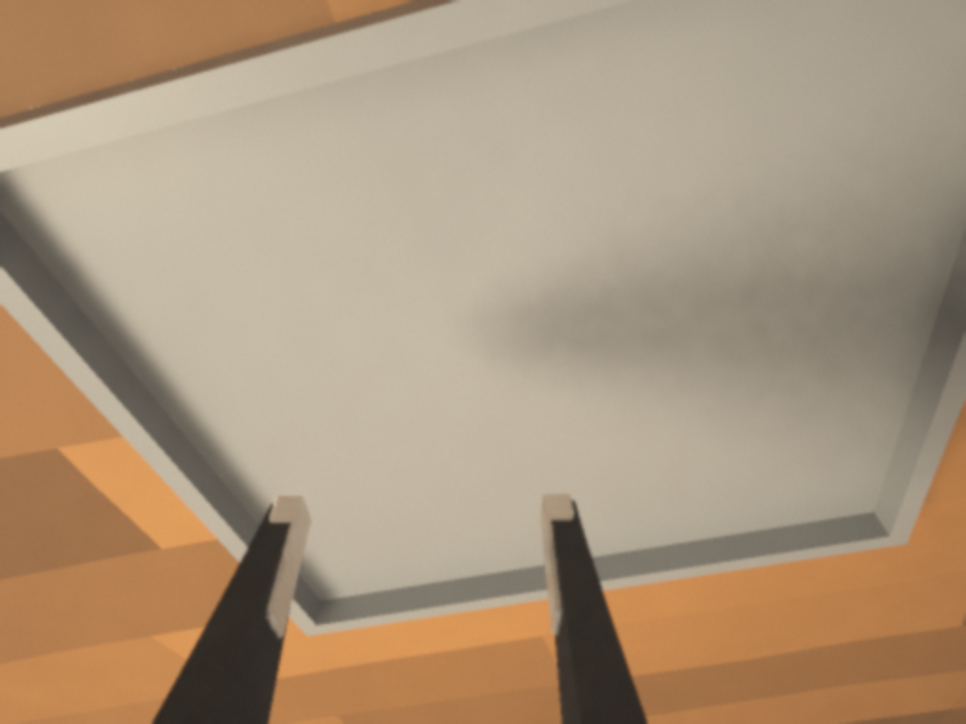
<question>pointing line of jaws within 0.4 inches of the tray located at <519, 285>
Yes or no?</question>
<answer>no</answer>
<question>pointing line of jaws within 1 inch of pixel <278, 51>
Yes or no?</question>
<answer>no</answer>
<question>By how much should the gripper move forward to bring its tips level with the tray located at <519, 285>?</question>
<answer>2.0 inches or so.</answer>
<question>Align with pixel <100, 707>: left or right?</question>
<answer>Left, that's it.</answer>
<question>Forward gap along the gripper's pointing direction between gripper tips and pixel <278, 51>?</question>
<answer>About 1.6 inches, forward only.</answer>
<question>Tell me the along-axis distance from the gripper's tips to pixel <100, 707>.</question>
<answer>Something like 1.8 inches.</answer>
